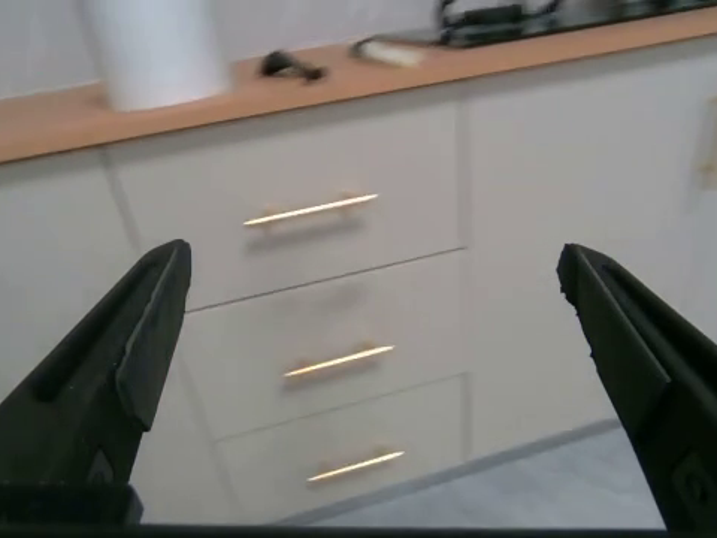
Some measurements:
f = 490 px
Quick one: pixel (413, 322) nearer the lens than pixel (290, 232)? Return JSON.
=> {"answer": false}
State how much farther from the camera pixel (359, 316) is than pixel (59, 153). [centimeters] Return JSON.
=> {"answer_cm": 20.4}
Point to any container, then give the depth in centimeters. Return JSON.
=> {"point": [154, 51], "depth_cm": 48.2}
